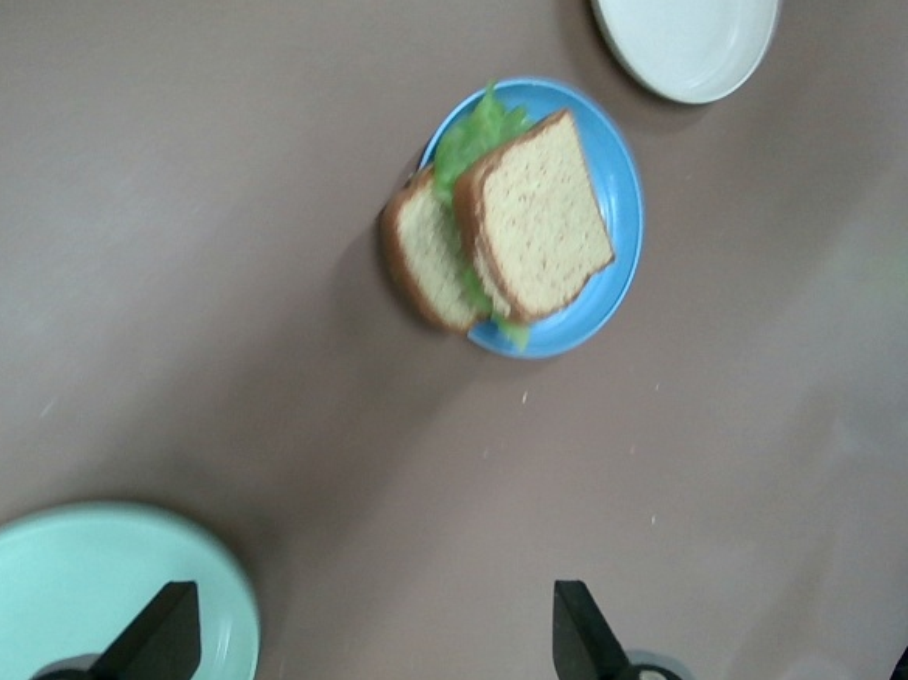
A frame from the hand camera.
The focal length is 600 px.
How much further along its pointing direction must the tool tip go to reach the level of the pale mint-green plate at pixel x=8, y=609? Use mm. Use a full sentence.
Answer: For the fingertips to be even with the pale mint-green plate at pixel x=8, y=609, the arm must advance 176 mm.
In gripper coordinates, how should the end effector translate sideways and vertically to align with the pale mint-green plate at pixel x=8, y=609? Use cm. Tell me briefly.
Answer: It's 22.9 cm left and 9.5 cm down.
